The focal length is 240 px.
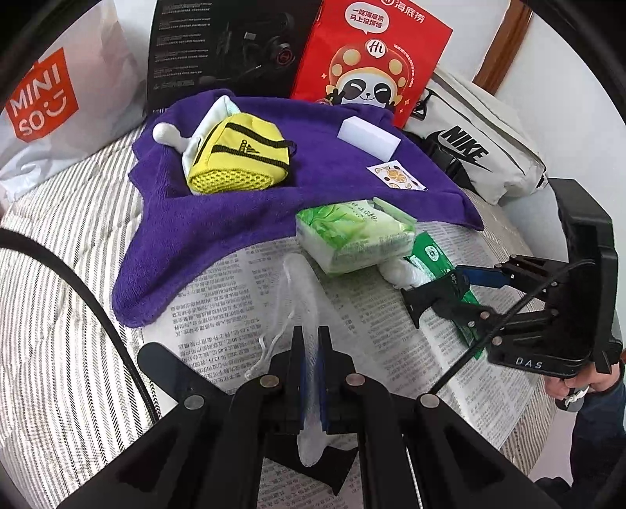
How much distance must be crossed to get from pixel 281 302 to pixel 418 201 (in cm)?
17.1

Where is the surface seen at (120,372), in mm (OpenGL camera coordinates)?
(-107, -57, -96)

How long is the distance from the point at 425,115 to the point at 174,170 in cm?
43.2

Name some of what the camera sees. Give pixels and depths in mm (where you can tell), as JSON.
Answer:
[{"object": "Miniso bag", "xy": [42, 102]}, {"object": "striped bed cover", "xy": [58, 313]}, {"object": "newspaper", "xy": [219, 313], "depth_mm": 134}, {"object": "translucent white drawstring pouch", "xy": [301, 289], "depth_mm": 144}]

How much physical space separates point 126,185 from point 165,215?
0.114 m

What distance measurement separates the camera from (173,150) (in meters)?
0.151

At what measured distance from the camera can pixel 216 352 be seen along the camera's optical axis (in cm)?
12.1

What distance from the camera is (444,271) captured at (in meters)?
0.199

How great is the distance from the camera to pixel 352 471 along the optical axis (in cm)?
9.8

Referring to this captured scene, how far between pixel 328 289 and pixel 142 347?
125 millimetres

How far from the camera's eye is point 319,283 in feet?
0.511

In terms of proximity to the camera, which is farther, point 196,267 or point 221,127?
point 221,127

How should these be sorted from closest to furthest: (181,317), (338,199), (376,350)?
(181,317) < (376,350) < (338,199)

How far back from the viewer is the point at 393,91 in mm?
301

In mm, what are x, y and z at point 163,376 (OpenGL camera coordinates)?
(-78, -57, -103)

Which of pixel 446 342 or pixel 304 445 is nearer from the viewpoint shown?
pixel 304 445

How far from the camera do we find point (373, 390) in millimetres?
72

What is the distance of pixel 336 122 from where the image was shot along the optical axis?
1.013 feet
